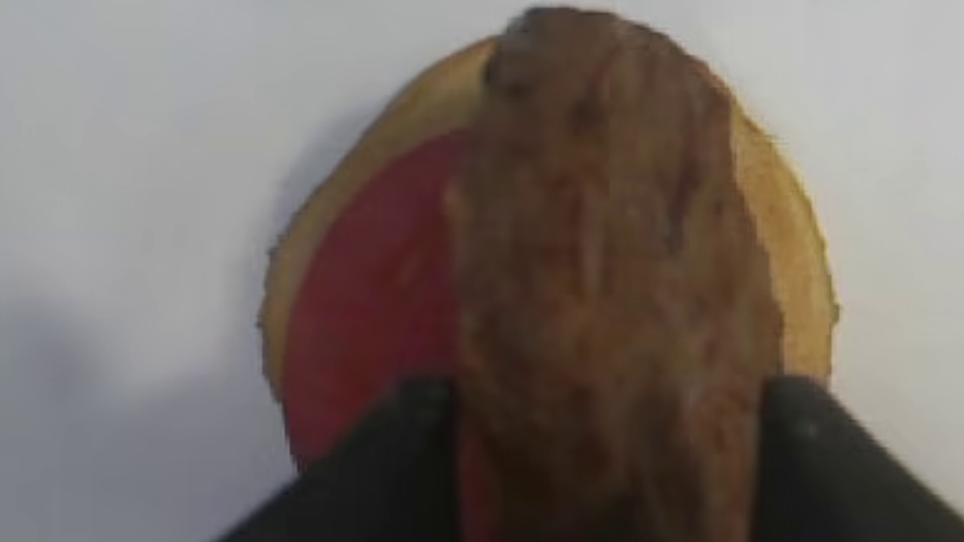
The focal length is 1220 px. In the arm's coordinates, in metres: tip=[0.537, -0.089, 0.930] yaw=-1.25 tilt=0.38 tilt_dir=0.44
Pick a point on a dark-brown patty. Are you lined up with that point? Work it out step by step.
Dark-brown patty: pixel (615, 383)
Spot straight below the gripper: (611, 467)
Gap right in the picture ~ 0.001 m
Gap up in the picture ~ 0.010 m
Picture right, in the arm's axes = (cos(yaw), sin(yaw)) = (cos(-1.25), sin(-1.25)) = (0.315, -0.949)
Picture up, in the arm's axes = (-sin(yaw), cos(yaw)) = (0.949, 0.315)
Move = gap right * picture right + gap up * picture up = 0.001 * (0.315, -0.949) + 0.010 * (0.949, 0.315) = (0.010, 0.002) m
New position = tip + move = (0.537, -0.089) + (0.010, 0.002) = (0.547, -0.087) m
Distance to move = sqrt(0.010**2 + 0.002**2) = 0.010 m
Lined up (within 0.02 m)? 0.010 < 0.02, so yes
